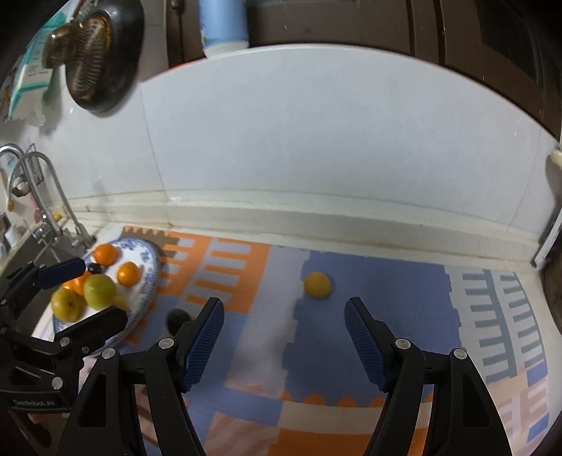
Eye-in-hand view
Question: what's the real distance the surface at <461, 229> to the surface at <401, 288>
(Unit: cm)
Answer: 14.0 centimeters

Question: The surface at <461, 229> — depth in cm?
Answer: 23.5 centimeters

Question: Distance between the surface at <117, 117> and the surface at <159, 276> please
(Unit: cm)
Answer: 27.3 centimeters

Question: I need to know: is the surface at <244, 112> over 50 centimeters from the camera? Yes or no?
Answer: no

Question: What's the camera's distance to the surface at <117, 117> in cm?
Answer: 23.0 centimeters

